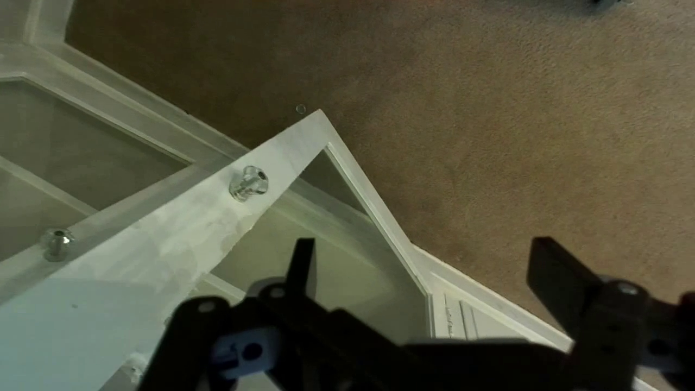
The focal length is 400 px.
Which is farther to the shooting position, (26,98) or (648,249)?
(648,249)

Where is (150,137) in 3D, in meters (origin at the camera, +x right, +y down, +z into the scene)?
(-0.385, -0.117, 0.768)

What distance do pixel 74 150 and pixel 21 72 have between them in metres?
0.177

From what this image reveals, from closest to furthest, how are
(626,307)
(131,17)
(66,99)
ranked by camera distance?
(626,307) → (66,99) → (131,17)

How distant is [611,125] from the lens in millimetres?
807

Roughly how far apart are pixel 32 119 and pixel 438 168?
2.776 ft

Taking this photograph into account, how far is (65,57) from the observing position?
0.864 m

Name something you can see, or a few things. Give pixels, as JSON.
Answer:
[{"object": "clear glass knob", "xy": [249, 183]}]

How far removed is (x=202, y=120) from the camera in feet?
3.030

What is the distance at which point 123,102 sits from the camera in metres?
0.829

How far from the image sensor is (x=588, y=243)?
90.3 centimetres

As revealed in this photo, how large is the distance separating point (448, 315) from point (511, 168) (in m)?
0.346

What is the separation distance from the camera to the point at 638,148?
0.813 meters

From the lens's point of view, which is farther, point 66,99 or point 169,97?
point 169,97

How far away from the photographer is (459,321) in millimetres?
812

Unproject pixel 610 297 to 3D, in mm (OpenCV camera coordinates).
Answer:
(73, 28, 111)

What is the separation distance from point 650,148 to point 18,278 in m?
1.045

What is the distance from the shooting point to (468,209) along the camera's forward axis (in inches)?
36.07
